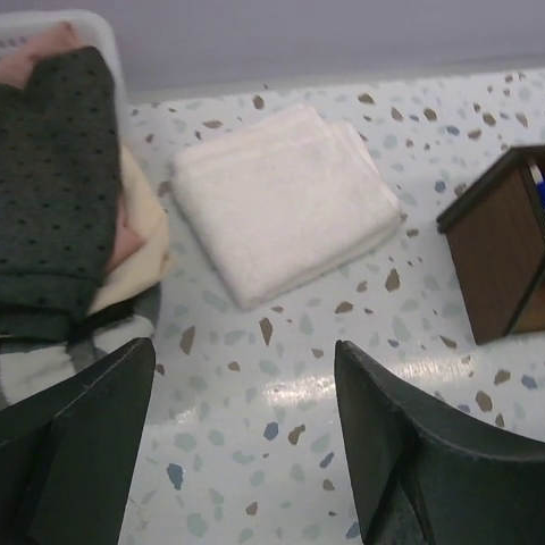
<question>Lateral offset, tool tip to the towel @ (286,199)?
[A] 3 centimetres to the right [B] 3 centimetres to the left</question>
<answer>A</answer>
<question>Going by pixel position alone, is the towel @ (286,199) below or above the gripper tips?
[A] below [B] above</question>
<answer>B</answer>
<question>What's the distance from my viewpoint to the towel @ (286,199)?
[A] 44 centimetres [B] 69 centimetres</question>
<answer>A</answer>
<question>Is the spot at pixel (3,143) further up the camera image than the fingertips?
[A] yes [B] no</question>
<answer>A</answer>
